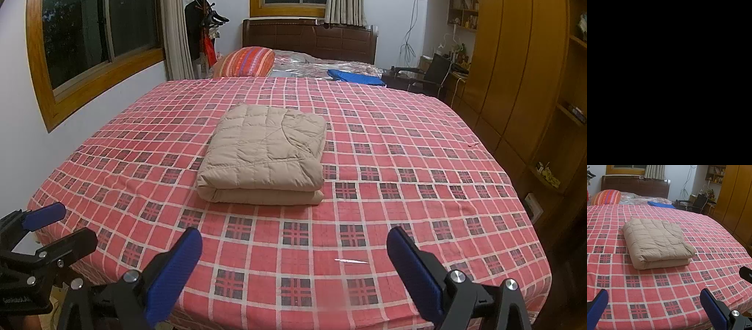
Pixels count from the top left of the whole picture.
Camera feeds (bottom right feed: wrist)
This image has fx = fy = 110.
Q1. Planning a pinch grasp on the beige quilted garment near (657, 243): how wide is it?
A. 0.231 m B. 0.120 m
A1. A

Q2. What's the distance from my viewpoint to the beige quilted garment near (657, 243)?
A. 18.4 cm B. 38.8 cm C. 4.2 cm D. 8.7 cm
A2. B

